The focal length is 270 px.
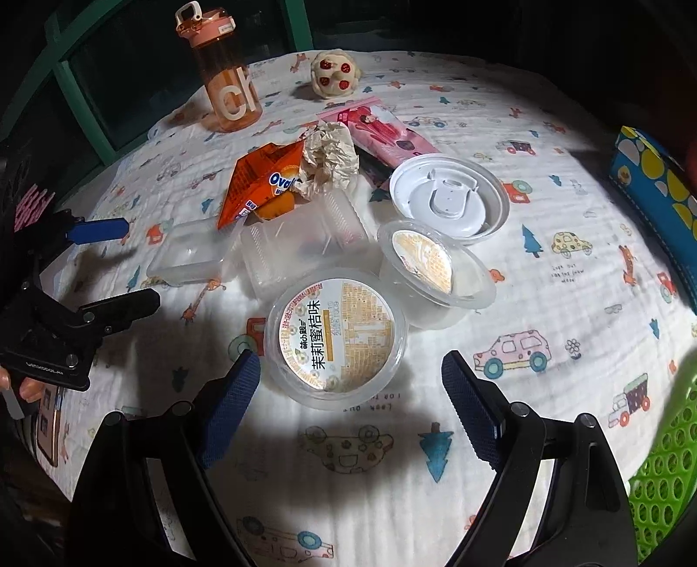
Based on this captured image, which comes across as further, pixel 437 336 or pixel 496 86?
pixel 496 86

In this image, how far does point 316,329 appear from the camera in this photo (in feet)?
0.422

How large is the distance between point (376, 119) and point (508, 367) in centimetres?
25.3

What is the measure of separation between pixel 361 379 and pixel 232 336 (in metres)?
0.098

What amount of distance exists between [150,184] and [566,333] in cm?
52.6

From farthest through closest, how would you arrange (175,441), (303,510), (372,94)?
(372,94)
(303,510)
(175,441)

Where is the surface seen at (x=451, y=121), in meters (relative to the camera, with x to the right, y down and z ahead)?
(0.128, -0.205, 0.283)

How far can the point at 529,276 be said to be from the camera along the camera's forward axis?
0.524 feet

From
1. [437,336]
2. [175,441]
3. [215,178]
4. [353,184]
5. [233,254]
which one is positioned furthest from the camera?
[215,178]

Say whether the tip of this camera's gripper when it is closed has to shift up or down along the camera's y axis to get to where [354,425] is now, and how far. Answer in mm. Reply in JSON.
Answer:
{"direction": "down", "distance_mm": 39}

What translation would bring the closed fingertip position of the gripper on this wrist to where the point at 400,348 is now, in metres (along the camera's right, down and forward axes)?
(0.020, -0.008, -0.018)

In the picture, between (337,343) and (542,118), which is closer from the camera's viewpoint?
(337,343)

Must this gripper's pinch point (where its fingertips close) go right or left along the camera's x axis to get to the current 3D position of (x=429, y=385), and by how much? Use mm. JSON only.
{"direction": "right", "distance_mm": 42}

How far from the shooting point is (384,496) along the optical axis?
0.336ft

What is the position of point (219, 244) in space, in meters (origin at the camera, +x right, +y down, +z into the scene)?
(-0.114, -0.033, 0.212)

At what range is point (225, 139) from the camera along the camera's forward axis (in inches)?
13.23

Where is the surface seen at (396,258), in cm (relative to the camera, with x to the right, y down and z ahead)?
(2.0, -1.0, 12.0)

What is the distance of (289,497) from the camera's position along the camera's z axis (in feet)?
0.350

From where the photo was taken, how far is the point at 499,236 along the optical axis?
18.1cm

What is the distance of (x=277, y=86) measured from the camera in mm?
443

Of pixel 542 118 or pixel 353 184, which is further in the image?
pixel 542 118

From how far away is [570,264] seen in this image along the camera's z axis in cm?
15.8

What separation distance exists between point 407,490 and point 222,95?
0.471 m

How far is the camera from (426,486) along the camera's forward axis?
102mm

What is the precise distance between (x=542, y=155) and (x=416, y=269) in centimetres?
26.4

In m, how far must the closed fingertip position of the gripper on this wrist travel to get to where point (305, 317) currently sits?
0.030

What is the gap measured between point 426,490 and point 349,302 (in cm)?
10.6
